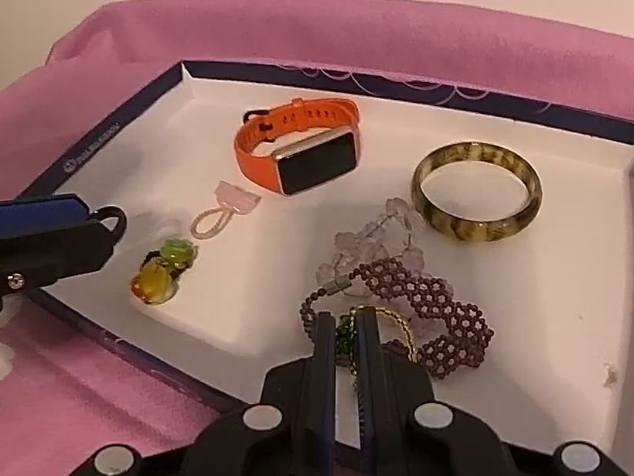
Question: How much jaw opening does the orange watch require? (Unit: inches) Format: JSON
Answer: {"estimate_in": 2.5}

